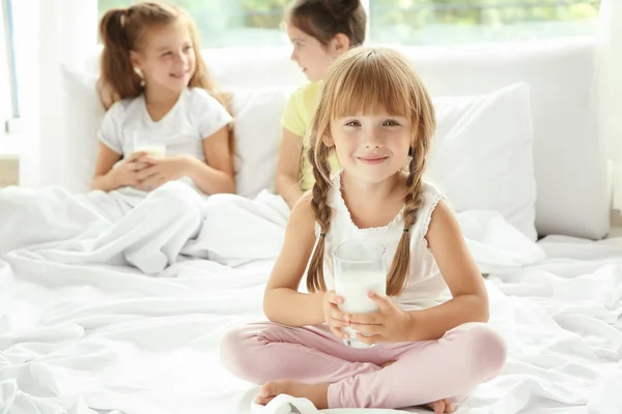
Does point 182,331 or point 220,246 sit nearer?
point 182,331

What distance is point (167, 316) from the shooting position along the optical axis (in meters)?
2.03

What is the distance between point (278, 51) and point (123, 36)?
0.46m

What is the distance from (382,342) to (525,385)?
269mm

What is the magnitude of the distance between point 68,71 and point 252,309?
1.15m

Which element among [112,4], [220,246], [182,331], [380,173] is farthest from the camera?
[112,4]

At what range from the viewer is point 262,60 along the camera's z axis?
2.81 m

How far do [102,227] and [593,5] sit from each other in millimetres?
1749

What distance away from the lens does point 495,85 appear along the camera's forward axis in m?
2.62

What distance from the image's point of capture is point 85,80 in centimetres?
279

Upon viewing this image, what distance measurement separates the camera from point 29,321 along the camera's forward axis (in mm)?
2014

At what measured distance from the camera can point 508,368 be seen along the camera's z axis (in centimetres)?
174

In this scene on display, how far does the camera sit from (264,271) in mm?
2193

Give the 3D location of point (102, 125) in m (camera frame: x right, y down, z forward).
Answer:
(-0.61, -0.24, 2.74)

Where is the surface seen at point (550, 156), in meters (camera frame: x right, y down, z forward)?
(0.66, -0.14, 2.54)

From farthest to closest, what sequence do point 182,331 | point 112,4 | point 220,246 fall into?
point 112,4, point 220,246, point 182,331

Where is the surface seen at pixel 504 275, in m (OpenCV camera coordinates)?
(0.46, 0.17, 2.23)

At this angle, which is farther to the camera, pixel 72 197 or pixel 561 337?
pixel 72 197

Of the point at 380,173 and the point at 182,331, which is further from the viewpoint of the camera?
the point at 182,331

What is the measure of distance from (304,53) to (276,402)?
120 cm

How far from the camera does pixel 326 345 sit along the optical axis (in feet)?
5.65

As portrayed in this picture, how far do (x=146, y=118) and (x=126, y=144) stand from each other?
107 mm

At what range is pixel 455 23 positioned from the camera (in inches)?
124
